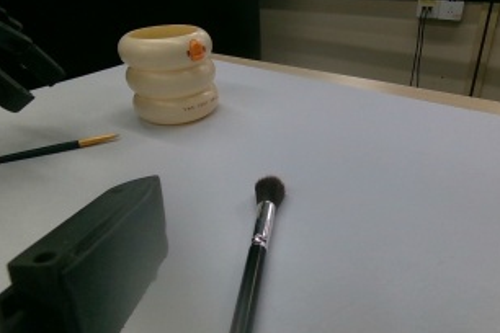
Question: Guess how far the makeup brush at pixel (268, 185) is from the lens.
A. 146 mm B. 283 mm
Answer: B.

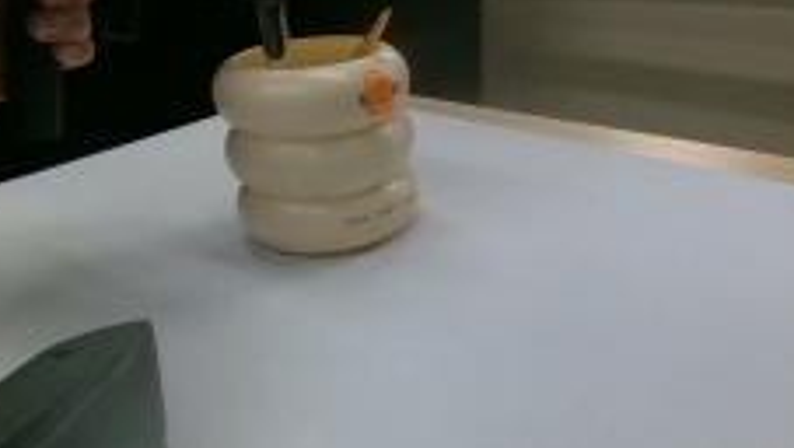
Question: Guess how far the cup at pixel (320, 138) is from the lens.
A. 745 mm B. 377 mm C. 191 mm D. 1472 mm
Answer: B.

